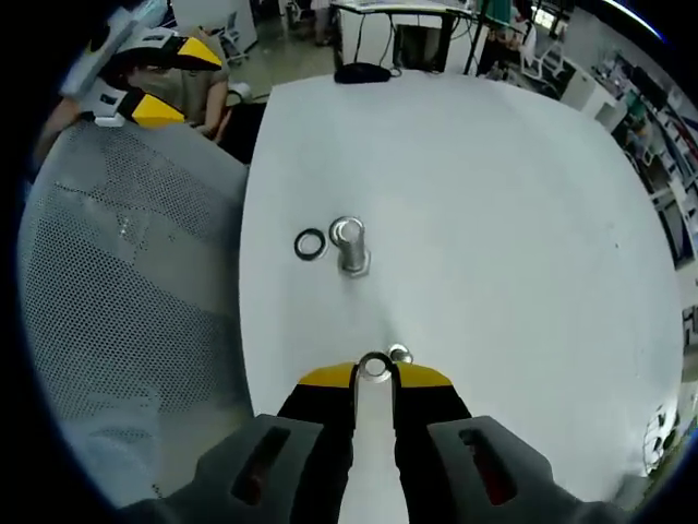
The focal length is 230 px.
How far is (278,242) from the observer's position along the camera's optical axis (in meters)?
0.24

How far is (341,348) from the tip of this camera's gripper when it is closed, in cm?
8.1

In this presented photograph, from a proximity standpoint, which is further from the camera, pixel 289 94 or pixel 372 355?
pixel 289 94

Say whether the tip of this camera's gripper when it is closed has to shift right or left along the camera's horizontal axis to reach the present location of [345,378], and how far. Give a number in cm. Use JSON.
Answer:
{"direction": "left", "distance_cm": 1.9}

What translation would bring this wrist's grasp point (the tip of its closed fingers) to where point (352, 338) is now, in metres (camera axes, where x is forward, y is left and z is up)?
(0.075, 0.022, -0.013)

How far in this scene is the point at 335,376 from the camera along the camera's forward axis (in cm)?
9.1

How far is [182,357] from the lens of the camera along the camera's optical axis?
6.76 inches

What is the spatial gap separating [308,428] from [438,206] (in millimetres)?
246

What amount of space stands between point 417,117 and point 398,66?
256 mm

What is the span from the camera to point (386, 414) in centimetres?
17.7

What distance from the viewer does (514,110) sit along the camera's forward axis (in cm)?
34.0

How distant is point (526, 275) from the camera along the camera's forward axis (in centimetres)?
21.8

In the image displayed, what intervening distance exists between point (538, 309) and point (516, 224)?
0.351 feet

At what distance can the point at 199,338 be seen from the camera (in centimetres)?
19.9

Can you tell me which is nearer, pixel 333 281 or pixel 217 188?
pixel 333 281

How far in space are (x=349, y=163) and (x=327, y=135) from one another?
70 mm

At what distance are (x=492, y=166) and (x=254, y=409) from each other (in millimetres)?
417

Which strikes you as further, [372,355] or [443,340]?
[443,340]

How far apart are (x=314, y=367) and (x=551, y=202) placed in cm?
37.9

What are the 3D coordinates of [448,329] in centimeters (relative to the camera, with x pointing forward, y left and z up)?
(20.3, -8.0, -6.2)

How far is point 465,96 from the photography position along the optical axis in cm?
34.4

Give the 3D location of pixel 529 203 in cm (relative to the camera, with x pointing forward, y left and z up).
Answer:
(25.2, -22.7, 8.3)

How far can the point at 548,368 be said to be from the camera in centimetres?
18.0

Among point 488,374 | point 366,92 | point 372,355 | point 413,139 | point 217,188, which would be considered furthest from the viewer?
point 366,92

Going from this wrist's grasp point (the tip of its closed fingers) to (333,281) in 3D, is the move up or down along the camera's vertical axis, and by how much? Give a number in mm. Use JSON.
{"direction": "up", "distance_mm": 39}

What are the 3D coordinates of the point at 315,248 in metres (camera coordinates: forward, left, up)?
(0.233, 0.050, 0.016)

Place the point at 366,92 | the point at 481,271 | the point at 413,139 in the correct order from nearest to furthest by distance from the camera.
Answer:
the point at 481,271 → the point at 413,139 → the point at 366,92
